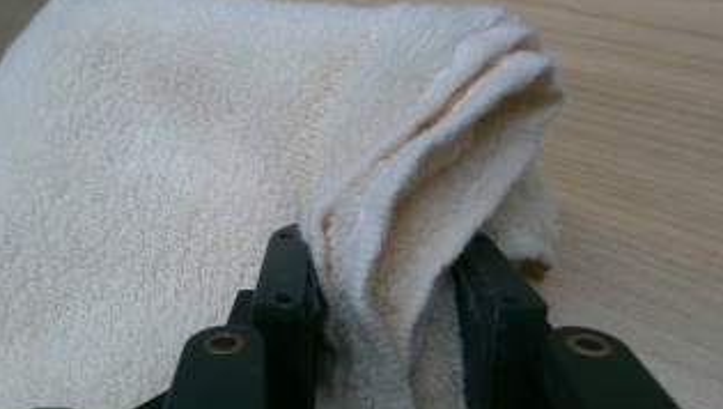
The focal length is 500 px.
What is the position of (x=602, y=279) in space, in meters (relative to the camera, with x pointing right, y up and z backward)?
(0.055, -0.017, -0.116)

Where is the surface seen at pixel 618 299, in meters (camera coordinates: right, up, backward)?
(0.057, -0.021, -0.113)

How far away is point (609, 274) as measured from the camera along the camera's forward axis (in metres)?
0.116

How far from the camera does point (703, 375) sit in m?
0.102

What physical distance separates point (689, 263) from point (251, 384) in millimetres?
101

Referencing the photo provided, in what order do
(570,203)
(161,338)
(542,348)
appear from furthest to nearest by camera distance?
(570,203), (161,338), (542,348)

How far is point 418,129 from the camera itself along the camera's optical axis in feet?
0.278

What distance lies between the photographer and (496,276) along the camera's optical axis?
7.7 centimetres

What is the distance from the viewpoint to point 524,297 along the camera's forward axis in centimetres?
7.2

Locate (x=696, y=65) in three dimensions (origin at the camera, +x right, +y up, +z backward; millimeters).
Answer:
(87, 36, -136)

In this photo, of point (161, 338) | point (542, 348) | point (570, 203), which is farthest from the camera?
point (570, 203)

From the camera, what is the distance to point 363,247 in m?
0.079

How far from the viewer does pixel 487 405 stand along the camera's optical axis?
7.4cm

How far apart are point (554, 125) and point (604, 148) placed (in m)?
0.014

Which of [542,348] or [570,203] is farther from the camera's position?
[570,203]

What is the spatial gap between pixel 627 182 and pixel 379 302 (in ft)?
0.262

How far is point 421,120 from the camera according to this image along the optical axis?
8.5 cm

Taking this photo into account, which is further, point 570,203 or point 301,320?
point 570,203

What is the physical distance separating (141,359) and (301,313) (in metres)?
0.049

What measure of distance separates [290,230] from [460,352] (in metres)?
0.038

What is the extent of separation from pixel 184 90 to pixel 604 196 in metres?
0.108

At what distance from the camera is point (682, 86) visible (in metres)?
0.134

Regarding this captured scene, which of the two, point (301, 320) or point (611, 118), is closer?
point (301, 320)
